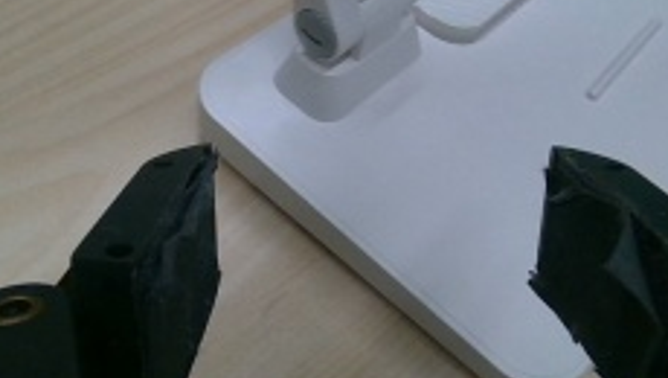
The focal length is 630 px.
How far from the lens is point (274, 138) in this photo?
0.168 metres

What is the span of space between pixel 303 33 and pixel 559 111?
81 millimetres

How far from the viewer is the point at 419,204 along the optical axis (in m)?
0.163

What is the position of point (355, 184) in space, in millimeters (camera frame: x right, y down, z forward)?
(6, -1, 163)

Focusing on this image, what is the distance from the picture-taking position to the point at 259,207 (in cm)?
17.1

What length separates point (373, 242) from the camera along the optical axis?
0.154m

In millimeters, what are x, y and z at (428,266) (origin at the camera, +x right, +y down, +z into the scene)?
(23, 18, 153)

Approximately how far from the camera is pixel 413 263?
0.503ft

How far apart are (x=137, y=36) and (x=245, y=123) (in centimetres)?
6.0

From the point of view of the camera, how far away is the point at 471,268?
0.155m

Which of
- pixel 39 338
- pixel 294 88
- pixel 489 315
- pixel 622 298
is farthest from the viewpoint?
pixel 294 88

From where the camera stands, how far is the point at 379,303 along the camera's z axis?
0.525 ft

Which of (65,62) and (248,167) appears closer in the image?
(248,167)

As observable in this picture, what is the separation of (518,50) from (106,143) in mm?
129

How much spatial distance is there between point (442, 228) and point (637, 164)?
6.5cm

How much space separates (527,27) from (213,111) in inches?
4.24

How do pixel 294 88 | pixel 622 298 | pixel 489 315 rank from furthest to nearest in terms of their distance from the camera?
pixel 294 88 → pixel 489 315 → pixel 622 298

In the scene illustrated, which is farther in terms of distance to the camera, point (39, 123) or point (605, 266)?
point (39, 123)

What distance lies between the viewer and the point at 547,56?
0.200 meters

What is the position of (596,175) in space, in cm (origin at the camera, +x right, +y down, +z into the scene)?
(3.7, -0.2, 8.9)

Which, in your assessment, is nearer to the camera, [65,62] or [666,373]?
[666,373]

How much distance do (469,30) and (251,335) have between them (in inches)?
4.54

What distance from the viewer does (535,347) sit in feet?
0.481
